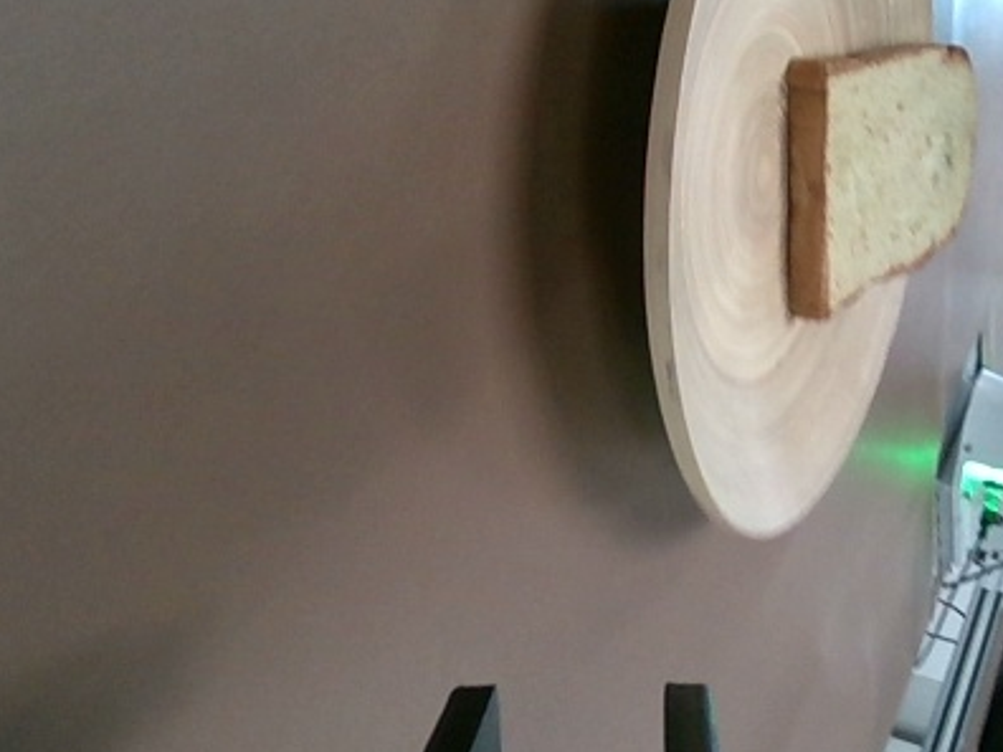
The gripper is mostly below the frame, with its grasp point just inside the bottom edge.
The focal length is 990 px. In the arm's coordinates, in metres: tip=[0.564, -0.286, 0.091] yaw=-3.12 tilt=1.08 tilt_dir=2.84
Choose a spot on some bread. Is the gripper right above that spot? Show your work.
Bread: at (882, 120)
Where the gripper would land: (223, 599)
Gap right in the image ≈ 0.336 m
Gap up in the image ≈ 0.062 m
Image right, in the arm's axes = (cos(yaw), sin(yaw)) = (cos(-3.12), sin(-3.12)) = (-1.000, -0.022)
Image up, in the arm's axes = (-sin(yaw), cos(yaw)) = (0.022, -1.000)
Move = gap right × image right + gap up × image up = 0.336 × (-1.000, -0.022) + 0.062 × (0.022, -1.000) = (-0.335, -0.069) m
New position = tip + move = (0.564, -0.286) + (-0.335, -0.069) = (0.229, -0.355) m
Length of the move = √((-0.335)² + (-0.069)²) = 0.342 m
Lined up (within 0.02 m)? 0.342 ≥ 0.02, so no
